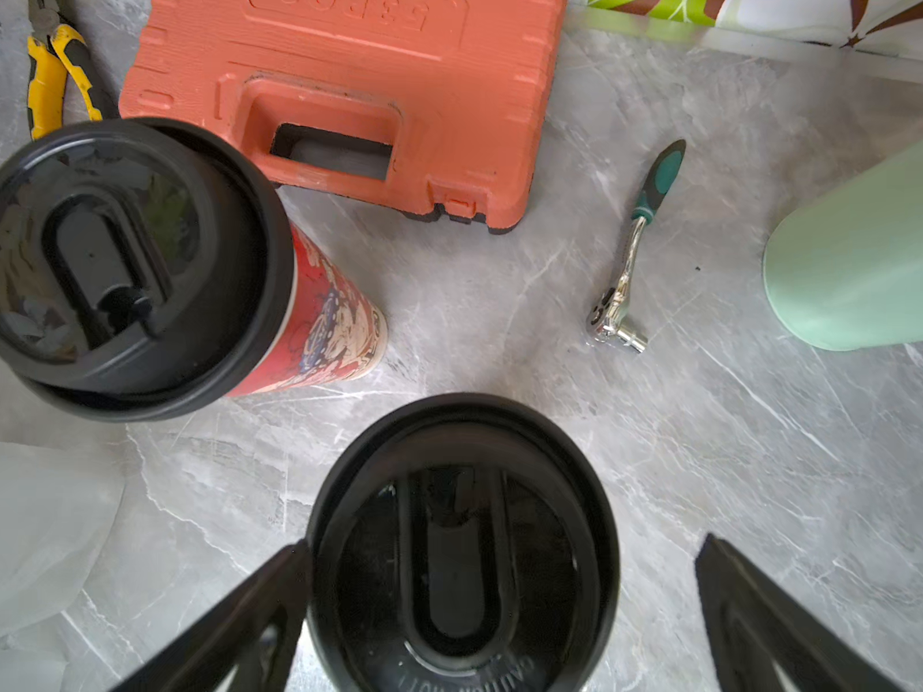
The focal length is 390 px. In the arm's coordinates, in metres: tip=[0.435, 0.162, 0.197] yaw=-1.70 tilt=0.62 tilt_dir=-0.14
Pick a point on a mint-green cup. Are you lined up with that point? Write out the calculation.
Mint-green cup: pixel (915, 255)
Going straight down, the gripper lands at: (498, 567)
Offset right in the picture ~ 0.203 m
Offset up in the picture ~ 0.106 m
Picture right, in the arm's axes = (cos(yaw), sin(yaw)) = (cos(-1.70), sin(-1.70)) = (-0.129, -0.992)
Picture up, in the arm's axes = (-sin(yaw), cos(yaw)) = (0.992, -0.129)
Move = offset right * picture right + offset up * picture up = 0.203 * (-0.129, -0.992) + 0.106 * (0.992, -0.129) = (0.079, -0.215) m
New position = tip + move = (0.435, 0.162) + (0.079, -0.215) = (0.514, -0.053) m
Length of the move = sqrt(0.079**2 + (-0.215)**2) = 0.229 m
Lined up (within 0.02 m)? 0.229 >= 0.02, so no
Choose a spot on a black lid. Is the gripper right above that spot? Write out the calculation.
Black lid: pixel (123, 265)
Going straight down, the gripper lands at: (498, 567)
Offset right in the picture ~ -0.101 m
Offset up in the picture ~ 0.071 m
Picture right, in the arm's axes = (cos(yaw), sin(yaw)) = (cos(-1.70), sin(-1.70)) = (-0.129, -0.992)
Picture up, in the arm's axes = (-sin(yaw), cos(yaw)) = (0.992, -0.129)
Move = offset right * picture right + offset up * picture up = -0.101 * (-0.129, -0.992) + 0.071 * (0.992, -0.129) = (0.083, 0.091) m
New position = tip + move = (0.435, 0.162) + (0.083, 0.091) = (0.518, 0.253) m
Length of the move = sqrt(0.083**2 + 0.091**2) = 0.123 m
Lined up (within 0.02 m)? 0.123 >= 0.02, so no
